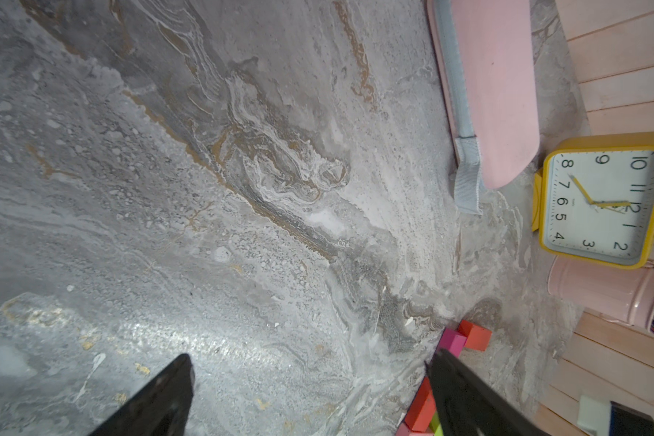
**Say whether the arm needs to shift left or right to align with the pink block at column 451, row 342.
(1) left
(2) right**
(2)

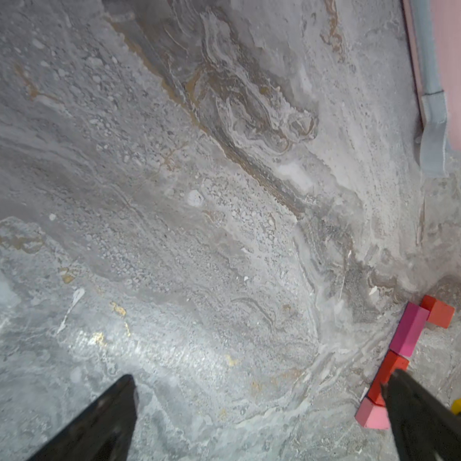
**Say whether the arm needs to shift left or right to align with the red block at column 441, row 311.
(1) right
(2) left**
(1)

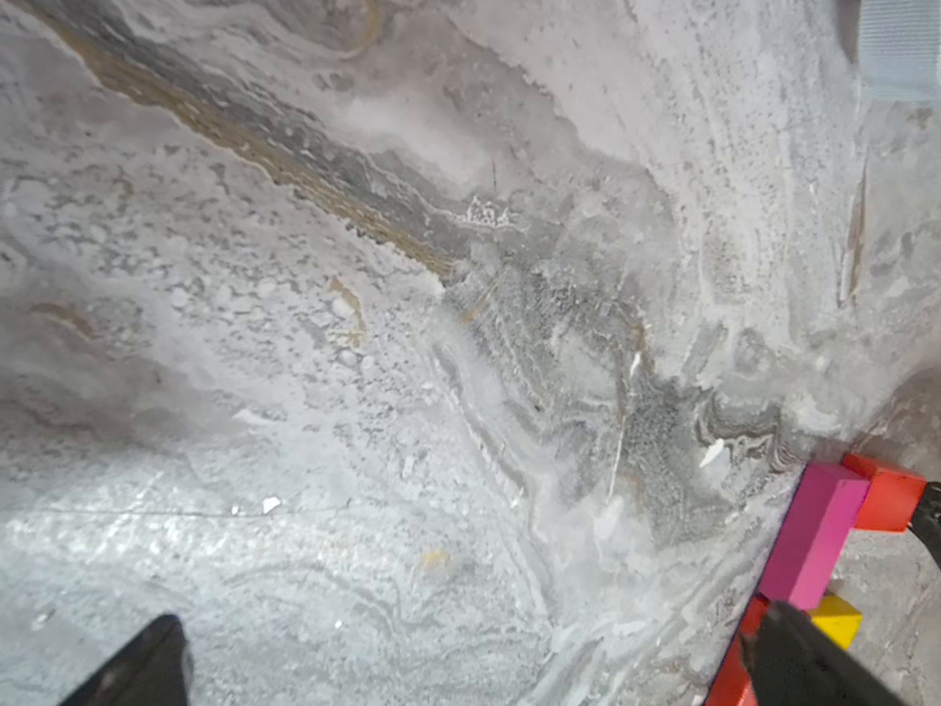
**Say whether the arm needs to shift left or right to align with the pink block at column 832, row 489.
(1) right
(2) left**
(1)

